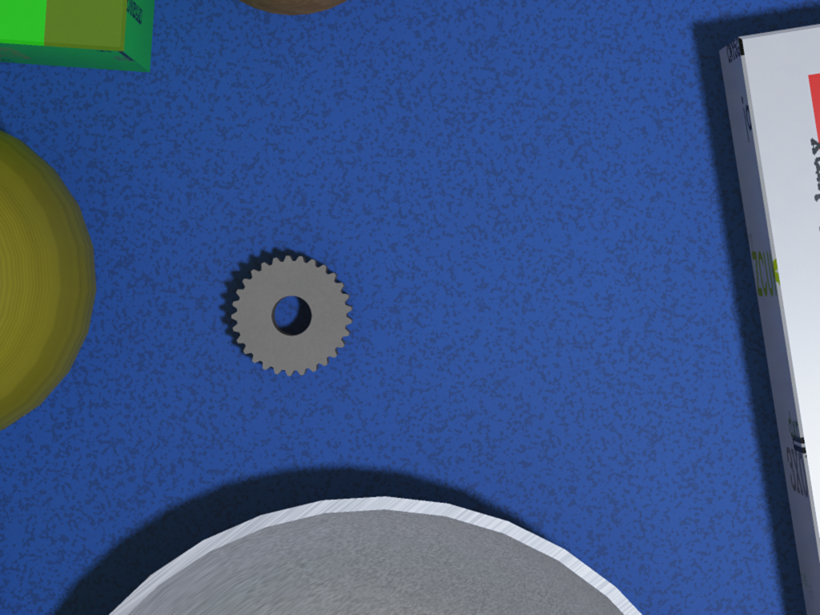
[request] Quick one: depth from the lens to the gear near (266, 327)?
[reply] 601 mm
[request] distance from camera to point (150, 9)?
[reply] 607 mm
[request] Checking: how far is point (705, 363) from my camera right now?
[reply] 616 mm
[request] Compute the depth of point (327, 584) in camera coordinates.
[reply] 602 mm
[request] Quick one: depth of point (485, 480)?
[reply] 616 mm
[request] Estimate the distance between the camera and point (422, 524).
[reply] 583 mm
